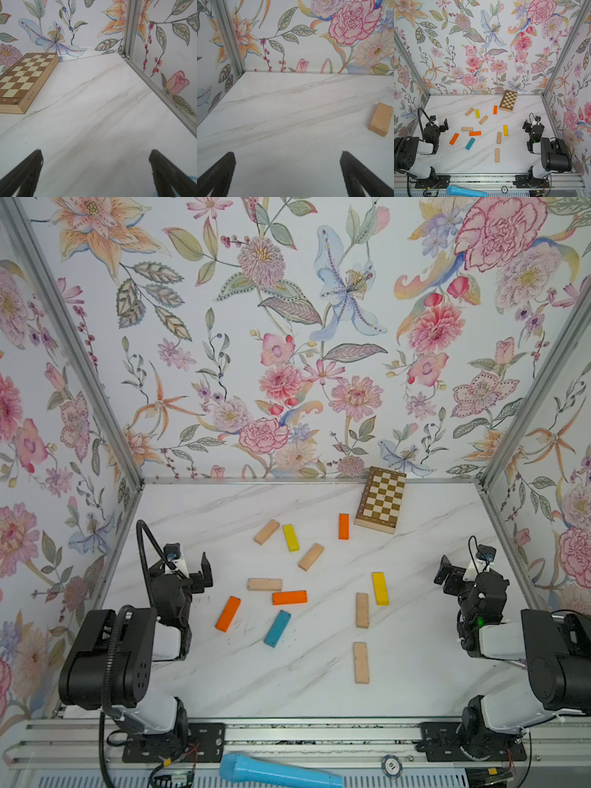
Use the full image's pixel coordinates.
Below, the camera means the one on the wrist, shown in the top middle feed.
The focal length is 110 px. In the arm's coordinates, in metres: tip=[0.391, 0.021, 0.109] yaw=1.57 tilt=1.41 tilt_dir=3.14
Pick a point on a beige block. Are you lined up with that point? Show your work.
Beige block: pixel (381, 119)
Where the gripper would land if it went straight down: (290, 196)
Offset right in the picture ~ 0.195 m
Offset up in the picture ~ 0.112 m
Picture right, in the arm's axes = (cos(yaw), sin(yaw)) = (cos(1.57), sin(1.57)) = (0.001, 1.000)
Picture up, in the arm's axes = (-sin(yaw), cos(yaw)) = (-1.000, 0.001)
Move = offset right * picture right + offset up * picture up = 0.195 * (0.001, 1.000) + 0.112 * (-1.000, 0.001) = (-0.112, 0.195) m
Goal = tip + move = (0.391, 0.021) + (-0.112, 0.195) = (0.279, 0.216) m
Length of the move = sqrt((-0.112)**2 + 0.195**2) = 0.225 m
Lined up (within 0.02 m)? 0.225 >= 0.02, so no
